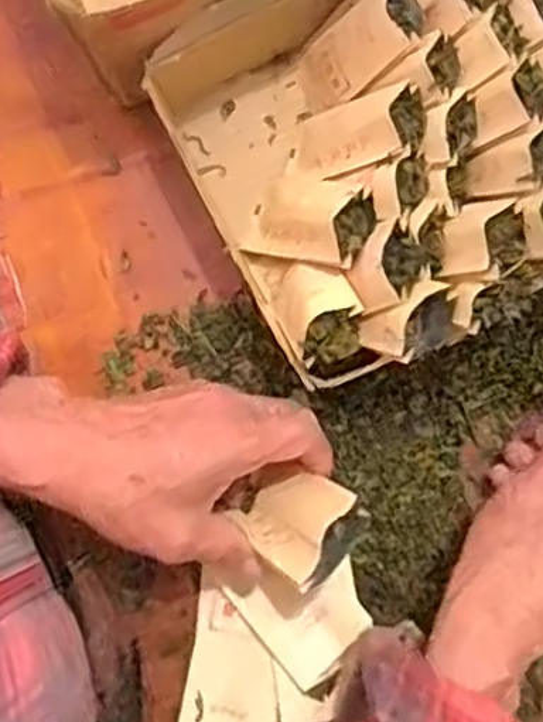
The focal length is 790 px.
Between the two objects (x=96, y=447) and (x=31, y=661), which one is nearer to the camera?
(x=31, y=661)

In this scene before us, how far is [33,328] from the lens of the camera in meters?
0.52

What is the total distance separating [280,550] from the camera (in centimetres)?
43.1

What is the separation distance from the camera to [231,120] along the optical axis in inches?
20.29

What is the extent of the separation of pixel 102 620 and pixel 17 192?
0.27 meters

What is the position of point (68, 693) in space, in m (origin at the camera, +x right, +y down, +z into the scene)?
(-0.089, 0.141, 0.393)

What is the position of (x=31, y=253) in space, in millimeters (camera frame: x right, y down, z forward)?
(-161, -75, 528)

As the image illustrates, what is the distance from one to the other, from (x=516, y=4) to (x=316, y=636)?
37.3 centimetres

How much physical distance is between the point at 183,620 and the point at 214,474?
0.472 feet

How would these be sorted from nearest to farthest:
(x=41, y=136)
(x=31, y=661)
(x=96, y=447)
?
(x=31, y=661) → (x=96, y=447) → (x=41, y=136)

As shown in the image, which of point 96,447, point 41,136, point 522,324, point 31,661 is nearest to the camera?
point 31,661

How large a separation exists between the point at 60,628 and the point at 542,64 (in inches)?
15.01

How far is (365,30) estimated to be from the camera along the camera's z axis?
0.43m

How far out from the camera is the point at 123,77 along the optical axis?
49.1 centimetres

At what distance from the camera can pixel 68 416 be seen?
402 millimetres

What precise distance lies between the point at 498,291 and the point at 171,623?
27.7cm

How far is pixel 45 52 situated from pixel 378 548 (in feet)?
1.28

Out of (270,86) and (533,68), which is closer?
(533,68)

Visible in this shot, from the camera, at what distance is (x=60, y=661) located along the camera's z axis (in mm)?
392

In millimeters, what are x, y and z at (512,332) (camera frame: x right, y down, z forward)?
(146, -20, 480)

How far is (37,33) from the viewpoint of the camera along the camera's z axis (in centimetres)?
51.6

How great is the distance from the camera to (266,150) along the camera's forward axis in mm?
513

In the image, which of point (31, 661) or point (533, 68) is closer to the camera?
point (31, 661)
